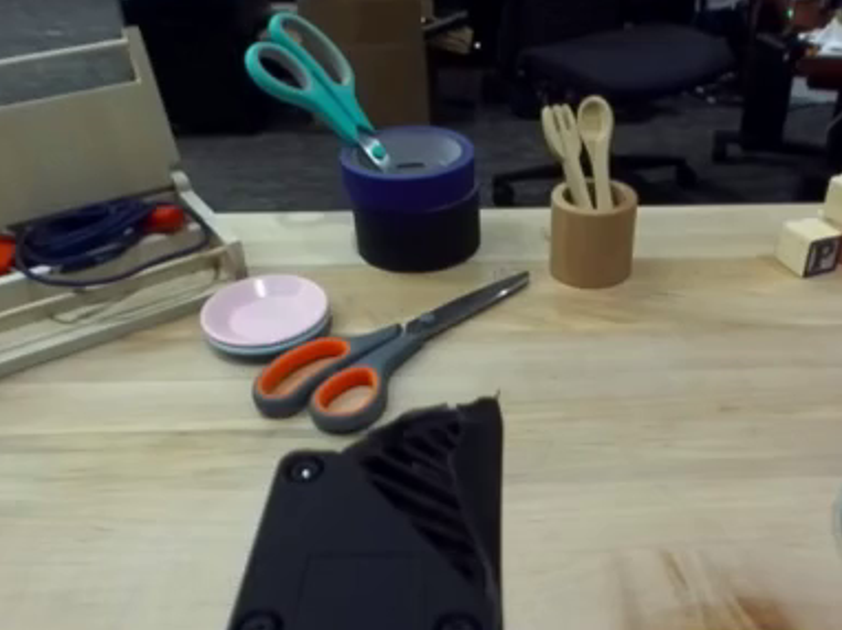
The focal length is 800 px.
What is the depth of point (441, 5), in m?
3.232
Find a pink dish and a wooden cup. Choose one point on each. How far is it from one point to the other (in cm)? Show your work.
Pink dish: at (267, 309), depth ≈ 52.4 cm
Wooden cup: at (589, 254), depth ≈ 54.8 cm
Gap across the image ≈ 21.6 cm
Depth gap = 54.8 - 52.4 = 2.4 cm
Straight-line distance = √(gap across the image² + depth gap²) = √(21.6² + 2.4²) = 21.7 cm
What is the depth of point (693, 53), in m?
2.138
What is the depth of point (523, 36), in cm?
213.2
